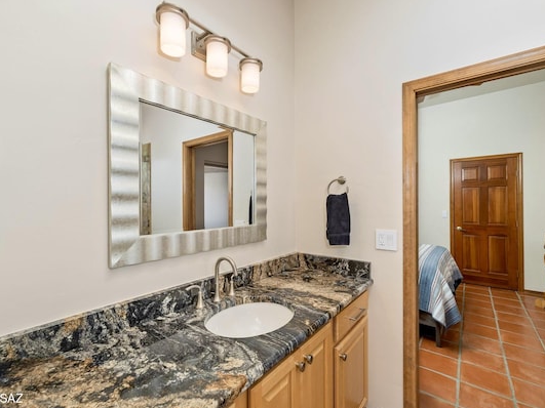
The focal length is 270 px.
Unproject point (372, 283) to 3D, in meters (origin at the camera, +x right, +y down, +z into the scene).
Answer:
(0.61, 0.49, 1.68)

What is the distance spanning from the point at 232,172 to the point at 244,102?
0.43m

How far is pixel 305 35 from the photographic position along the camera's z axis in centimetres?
194

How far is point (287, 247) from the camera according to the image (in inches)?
76.3

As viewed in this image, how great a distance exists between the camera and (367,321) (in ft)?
5.51

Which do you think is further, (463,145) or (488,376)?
(463,145)

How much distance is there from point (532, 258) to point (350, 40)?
417 centimetres

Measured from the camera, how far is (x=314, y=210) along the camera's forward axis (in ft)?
6.30

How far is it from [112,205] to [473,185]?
4969mm

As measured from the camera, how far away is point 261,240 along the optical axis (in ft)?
5.52

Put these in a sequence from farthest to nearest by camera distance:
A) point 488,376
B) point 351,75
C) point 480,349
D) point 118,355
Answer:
point 480,349 → point 488,376 → point 351,75 → point 118,355

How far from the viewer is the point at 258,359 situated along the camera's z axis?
2.71 feet

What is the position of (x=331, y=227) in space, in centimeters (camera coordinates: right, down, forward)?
(37, 15, 172)

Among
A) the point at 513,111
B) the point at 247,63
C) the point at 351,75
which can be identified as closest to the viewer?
the point at 247,63

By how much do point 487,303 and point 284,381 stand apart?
377 cm

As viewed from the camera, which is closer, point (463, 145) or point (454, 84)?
point (454, 84)

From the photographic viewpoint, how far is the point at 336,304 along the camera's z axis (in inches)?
49.8

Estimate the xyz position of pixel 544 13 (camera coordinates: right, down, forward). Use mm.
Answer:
(1222, -860, 1240)

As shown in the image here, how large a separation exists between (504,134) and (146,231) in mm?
4983

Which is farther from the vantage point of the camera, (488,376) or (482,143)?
(482,143)

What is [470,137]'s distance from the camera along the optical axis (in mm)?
4259

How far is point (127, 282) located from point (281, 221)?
3.52 feet

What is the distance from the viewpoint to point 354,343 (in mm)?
1479
